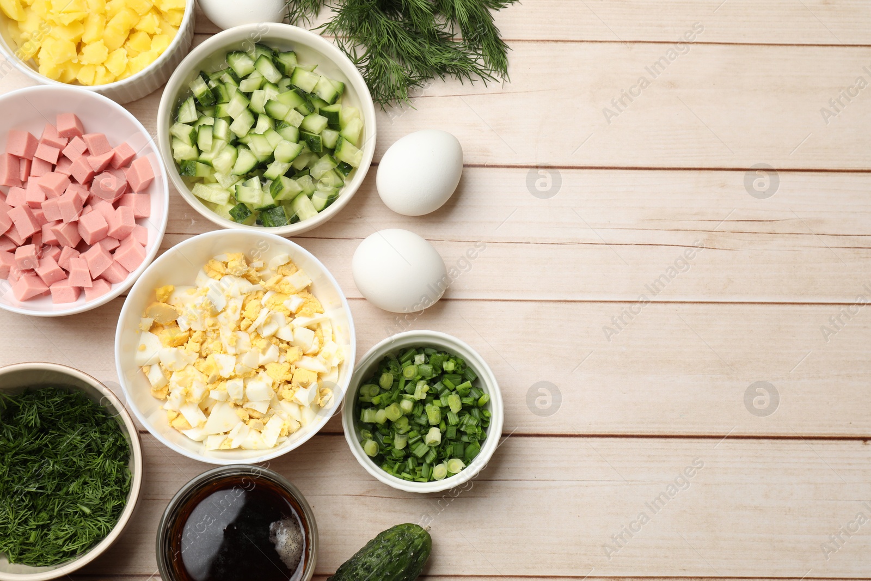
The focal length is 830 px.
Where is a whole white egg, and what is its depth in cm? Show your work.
Pixel: (399, 271)
Endpoints: (354, 254), (445, 288)
Size in the image = sqrt((445 - 354)^2 + (288 - 254)^2) = 97 px
Actual size: about 5.8 cm
Distance from the camera = focal length * actual size / size in the image = 830 * 5.8 / 97 = 49.6 cm
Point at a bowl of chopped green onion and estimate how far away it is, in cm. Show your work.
Pixel: (423, 411)
Endpoints: (408, 331), (437, 491)
Size in the image = sqrt((437 - 408)^2 + (491 - 331)^2) = 163 px
Actual size: about 9.9 cm
Distance from the camera = focal length * actual size / size in the image = 830 * 9.9 / 163 = 50.4 cm
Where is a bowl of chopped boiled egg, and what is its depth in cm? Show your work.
Pixel: (235, 347)
Endpoints: (122, 387), (347, 306)
Size in the image = sqrt((347 - 122)^2 + (387 - 306)^2) = 239 px
Actual size: about 13.9 cm
Distance from the camera = focal length * actual size / size in the image = 830 * 13.9 / 239 = 48.3 cm
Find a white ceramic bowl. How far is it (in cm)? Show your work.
Pixel: (186, 274)
Endpoints: (127, 401), (322, 265)
Size in the image = sqrt((322 - 127)^2 + (401 - 265)^2) = 238 px
Actual size: about 13.8 cm
Distance from the camera = focal length * actual size / size in the image = 830 * 13.8 / 238 = 48.1 cm
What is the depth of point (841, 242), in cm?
56.8
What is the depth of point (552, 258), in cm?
54.6
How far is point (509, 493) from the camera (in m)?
0.537
